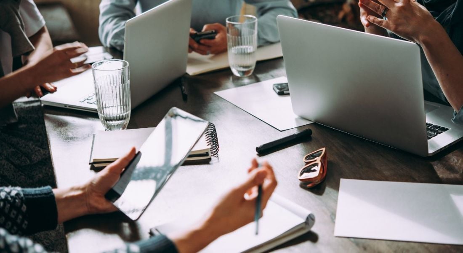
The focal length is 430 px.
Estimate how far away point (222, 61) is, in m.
1.501
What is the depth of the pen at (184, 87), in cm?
124.5
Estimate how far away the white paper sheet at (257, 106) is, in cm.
118.2
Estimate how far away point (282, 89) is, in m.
1.248
